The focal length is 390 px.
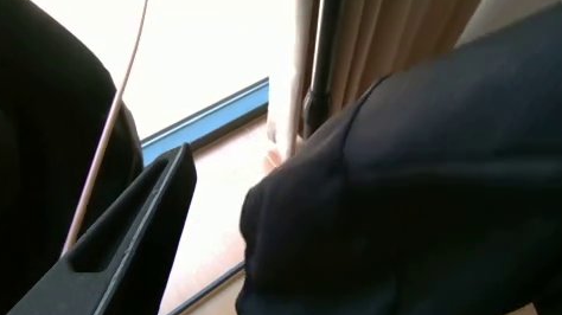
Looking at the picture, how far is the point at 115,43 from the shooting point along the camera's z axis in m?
1.010

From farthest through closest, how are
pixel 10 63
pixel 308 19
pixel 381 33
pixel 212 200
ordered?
1. pixel 212 200
2. pixel 381 33
3. pixel 308 19
4. pixel 10 63

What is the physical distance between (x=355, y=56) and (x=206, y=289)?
2.545 ft

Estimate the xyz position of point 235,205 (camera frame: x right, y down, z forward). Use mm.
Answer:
(-148, 156, 1274)

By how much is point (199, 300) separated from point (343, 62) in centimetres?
78.3

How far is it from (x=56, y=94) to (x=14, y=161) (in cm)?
7.6

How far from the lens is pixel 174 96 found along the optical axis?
1.266 meters

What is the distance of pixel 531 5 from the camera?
1.160m

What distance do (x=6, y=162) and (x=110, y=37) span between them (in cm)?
73.5

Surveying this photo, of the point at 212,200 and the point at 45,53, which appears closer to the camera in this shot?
the point at 45,53

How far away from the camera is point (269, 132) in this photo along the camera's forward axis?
132.5 centimetres

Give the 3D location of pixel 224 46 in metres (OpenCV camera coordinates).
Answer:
(-0.171, -0.337, 1.215)

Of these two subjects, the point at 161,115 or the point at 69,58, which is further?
the point at 161,115

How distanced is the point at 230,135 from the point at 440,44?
82.3cm

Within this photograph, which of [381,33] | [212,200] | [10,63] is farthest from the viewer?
[212,200]

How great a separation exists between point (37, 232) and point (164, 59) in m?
0.822

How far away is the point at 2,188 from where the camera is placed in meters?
0.345

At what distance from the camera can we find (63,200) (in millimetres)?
420

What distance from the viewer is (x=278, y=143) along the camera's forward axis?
131.9 centimetres

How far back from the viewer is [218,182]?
4.304ft

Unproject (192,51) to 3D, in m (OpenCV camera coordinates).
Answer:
(-0.255, -0.308, 1.164)

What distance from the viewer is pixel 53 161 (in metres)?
0.403

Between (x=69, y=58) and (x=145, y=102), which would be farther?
(x=145, y=102)
